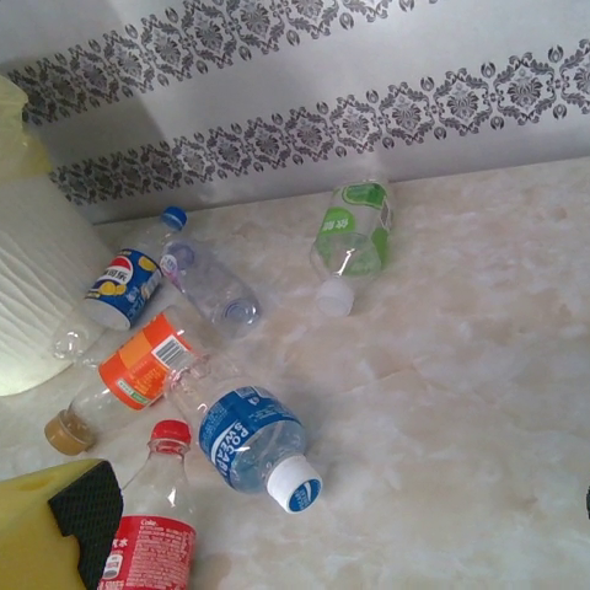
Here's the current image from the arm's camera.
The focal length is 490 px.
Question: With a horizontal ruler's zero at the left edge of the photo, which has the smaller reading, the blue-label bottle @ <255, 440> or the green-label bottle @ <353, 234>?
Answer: the blue-label bottle

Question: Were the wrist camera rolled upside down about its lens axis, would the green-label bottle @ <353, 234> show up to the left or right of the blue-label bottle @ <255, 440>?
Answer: left

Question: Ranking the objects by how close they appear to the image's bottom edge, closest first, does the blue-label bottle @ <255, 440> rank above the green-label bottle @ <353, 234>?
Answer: yes

